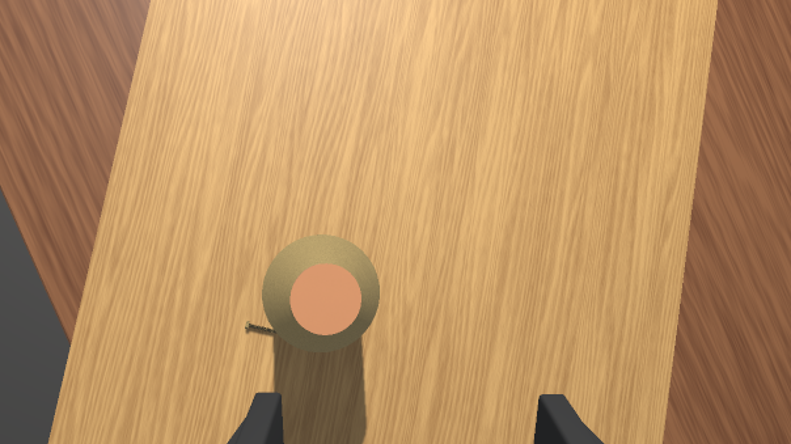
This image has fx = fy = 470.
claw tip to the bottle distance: 8.6 cm
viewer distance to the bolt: 31.4 cm
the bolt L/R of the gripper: left
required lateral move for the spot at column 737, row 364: right
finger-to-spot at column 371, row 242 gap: 21.7 cm
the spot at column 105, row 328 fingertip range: 25.8 cm
